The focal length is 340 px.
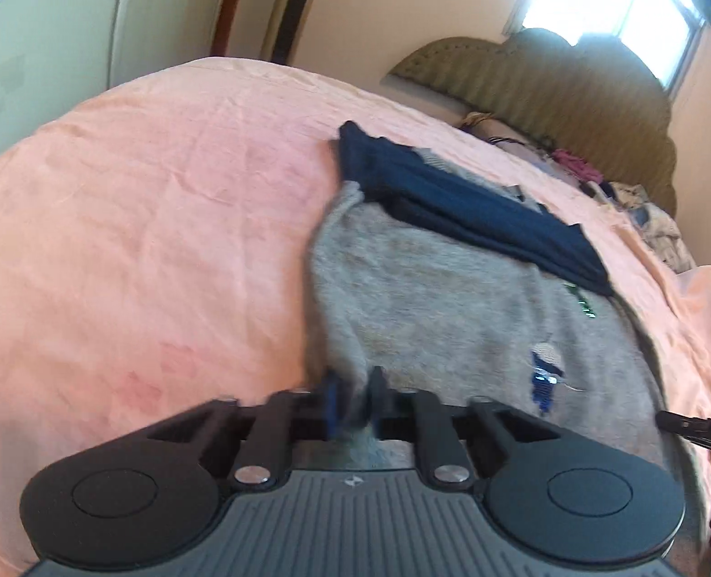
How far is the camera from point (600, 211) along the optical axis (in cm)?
69.3

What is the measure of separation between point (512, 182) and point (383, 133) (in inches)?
9.05

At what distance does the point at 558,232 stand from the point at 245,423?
43.2 centimetres

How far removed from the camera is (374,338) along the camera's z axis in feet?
0.584

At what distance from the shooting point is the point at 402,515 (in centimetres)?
4.8

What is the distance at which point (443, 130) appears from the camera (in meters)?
0.590

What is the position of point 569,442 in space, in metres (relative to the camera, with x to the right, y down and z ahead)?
(0.049, 0.035, 0.061)

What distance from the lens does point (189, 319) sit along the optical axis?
15.0cm

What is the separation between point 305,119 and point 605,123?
1.652m

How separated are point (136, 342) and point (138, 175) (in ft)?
0.495

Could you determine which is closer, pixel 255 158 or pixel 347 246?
pixel 347 246

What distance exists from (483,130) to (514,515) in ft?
4.349

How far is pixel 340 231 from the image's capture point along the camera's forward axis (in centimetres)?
23.3

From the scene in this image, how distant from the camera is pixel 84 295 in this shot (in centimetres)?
13.3

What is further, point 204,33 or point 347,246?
point 204,33

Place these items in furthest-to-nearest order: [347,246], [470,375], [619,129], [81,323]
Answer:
[619,129] → [347,246] → [470,375] → [81,323]

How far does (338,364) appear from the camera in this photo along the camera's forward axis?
5.40 inches

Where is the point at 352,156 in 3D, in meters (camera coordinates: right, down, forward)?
(-0.002, -0.126, 0.309)

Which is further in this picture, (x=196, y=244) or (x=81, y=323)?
(x=196, y=244)

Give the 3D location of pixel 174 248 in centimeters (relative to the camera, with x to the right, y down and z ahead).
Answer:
(-10.4, -2.4, 17.7)

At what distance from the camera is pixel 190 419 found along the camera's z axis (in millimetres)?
78

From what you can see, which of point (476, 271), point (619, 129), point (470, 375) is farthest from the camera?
point (619, 129)

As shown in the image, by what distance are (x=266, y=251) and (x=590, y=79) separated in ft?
5.610
